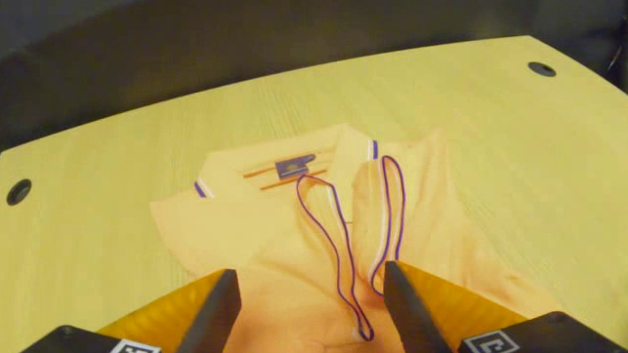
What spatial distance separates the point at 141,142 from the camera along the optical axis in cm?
35.5

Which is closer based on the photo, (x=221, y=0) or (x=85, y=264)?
(x=85, y=264)

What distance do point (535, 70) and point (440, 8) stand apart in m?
0.173

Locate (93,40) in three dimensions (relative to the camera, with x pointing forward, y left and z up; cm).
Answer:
(32.6, 32.1, 21.2)

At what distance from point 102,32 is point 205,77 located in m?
0.183

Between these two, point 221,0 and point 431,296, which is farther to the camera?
point 221,0

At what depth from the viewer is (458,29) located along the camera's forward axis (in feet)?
1.297

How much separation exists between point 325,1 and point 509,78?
280 mm

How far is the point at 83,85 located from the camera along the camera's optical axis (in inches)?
14.51

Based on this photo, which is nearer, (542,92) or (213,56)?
(542,92)

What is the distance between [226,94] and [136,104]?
158 millimetres

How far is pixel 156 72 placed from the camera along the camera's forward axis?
15.58 inches

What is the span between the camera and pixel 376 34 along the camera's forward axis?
42.3cm

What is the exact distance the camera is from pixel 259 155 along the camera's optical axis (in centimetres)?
31.1

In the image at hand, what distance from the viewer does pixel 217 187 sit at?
0.952 ft

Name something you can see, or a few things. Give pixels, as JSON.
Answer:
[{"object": "orange polo shirt", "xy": [306, 249]}, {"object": "tabletop", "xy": [19, 191]}, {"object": "wooden table", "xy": [561, 171]}]

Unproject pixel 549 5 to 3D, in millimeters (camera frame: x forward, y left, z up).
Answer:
(337, -409, 309)

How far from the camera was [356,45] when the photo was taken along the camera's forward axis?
17.24 inches
